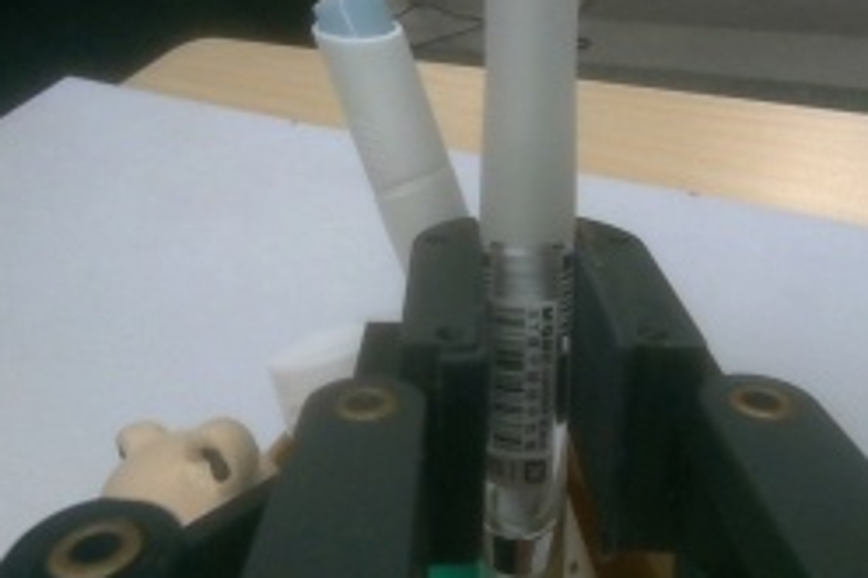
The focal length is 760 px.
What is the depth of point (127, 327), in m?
0.285
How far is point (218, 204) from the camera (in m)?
0.336
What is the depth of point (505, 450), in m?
0.089
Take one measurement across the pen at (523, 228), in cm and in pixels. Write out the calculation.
Actual size ≈ 1.1 cm
Opposite edges: (484, 228), (571, 230)
Size in the image = √((571 - 484)² + (230 - 228)²) = 87 px
